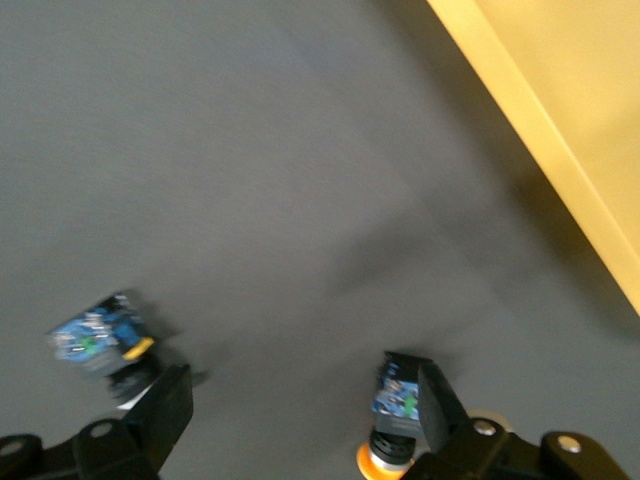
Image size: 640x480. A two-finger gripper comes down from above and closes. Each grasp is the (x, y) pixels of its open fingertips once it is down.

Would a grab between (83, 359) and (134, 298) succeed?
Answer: Yes

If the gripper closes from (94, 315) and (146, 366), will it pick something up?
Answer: No

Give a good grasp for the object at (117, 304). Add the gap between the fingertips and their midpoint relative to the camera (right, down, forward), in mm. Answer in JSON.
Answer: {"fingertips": [[76, 296], [163, 384]], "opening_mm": 78, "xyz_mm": [-128, 64, 244]}

